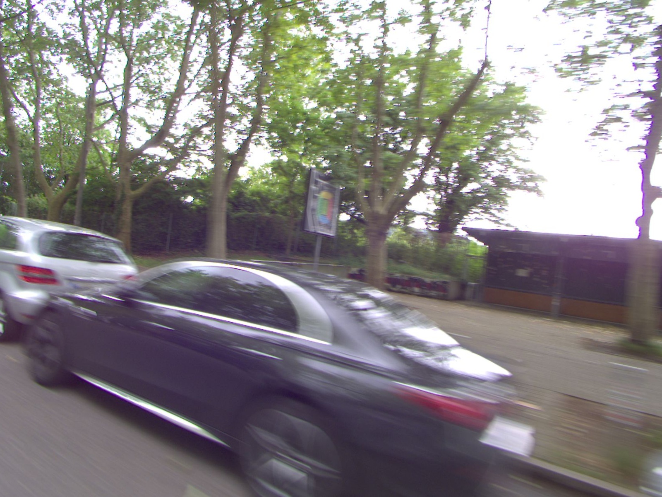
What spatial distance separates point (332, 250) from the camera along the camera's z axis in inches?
975

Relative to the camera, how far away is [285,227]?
2472cm

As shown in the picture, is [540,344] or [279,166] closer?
[540,344]

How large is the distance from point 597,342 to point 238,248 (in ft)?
60.1

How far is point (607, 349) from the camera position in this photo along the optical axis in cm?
1022

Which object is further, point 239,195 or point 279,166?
point 239,195

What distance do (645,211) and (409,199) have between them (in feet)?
19.0

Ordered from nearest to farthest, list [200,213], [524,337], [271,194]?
[524,337], [200,213], [271,194]

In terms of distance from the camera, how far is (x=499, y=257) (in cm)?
1962

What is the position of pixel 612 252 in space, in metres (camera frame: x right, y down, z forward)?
(10.90, 0.17, 16.33)

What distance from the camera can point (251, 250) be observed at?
24.2m

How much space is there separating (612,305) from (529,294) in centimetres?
309

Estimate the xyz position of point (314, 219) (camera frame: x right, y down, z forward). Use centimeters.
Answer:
(-80, -130, 1889)

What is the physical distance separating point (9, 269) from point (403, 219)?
28849 millimetres

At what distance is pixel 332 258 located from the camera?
2381cm

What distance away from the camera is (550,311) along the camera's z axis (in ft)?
60.6

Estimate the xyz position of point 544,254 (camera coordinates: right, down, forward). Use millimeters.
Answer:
(8902, 245, 17447)

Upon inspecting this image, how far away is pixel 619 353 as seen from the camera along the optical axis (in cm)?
1002

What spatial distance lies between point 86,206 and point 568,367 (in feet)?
90.8

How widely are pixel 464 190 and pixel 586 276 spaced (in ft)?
33.9

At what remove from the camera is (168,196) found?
23.4 m

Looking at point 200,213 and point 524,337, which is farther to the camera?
point 200,213

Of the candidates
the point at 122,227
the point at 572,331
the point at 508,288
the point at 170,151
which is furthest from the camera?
the point at 170,151
